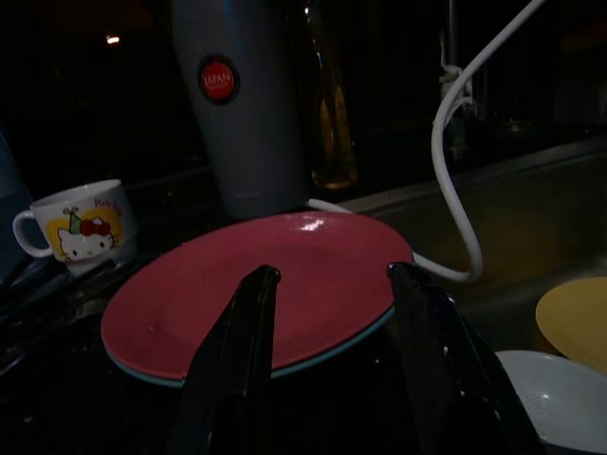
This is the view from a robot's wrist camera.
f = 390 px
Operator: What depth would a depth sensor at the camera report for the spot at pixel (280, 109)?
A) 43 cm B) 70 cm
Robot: A
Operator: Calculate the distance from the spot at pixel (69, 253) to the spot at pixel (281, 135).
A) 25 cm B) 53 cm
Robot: A
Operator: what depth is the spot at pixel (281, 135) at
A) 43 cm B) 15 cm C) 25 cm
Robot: A
